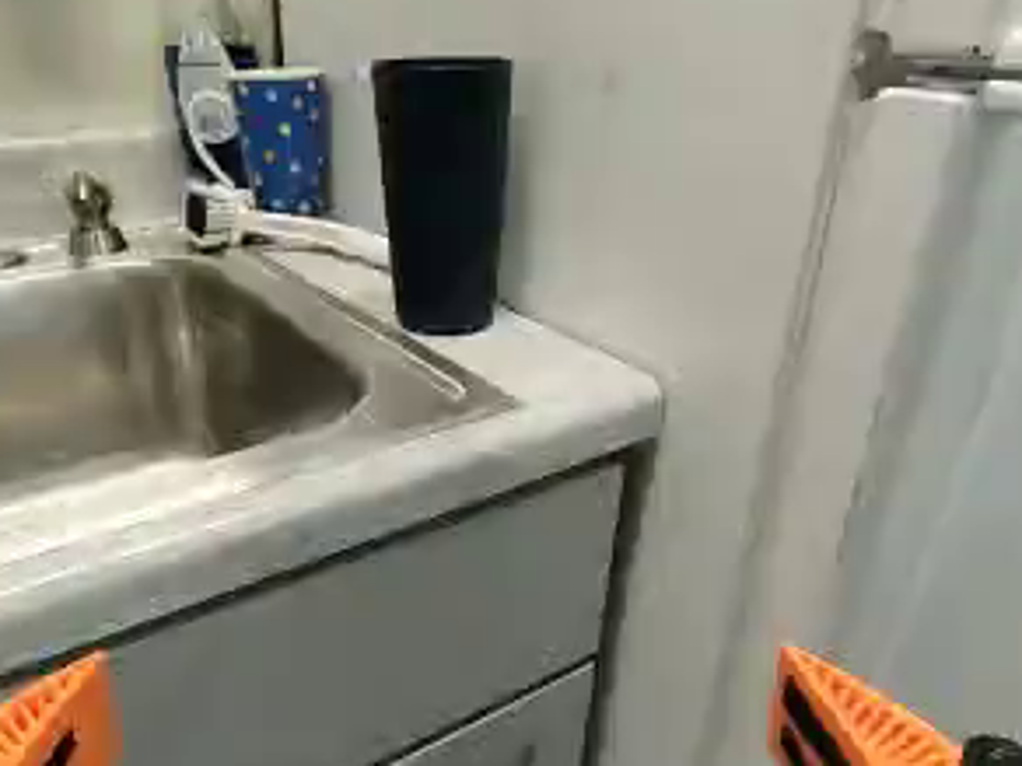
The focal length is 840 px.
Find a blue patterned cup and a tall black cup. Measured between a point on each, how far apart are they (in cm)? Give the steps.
Blue patterned cup: pixel (288, 138), depth ≈ 74.4 cm
Tall black cup: pixel (439, 190), depth ≈ 51.4 cm
Offset in the image plane ≈ 18.5 cm
Depth offset = 74.4 − 51.4 = 23.0 cm
Distance = √(offset in the image plane² + depth offset²) = √(18.5² + 23.0²) = 29.5 cm
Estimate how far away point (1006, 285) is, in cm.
34.3
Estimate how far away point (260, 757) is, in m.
0.444
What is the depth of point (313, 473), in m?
0.408
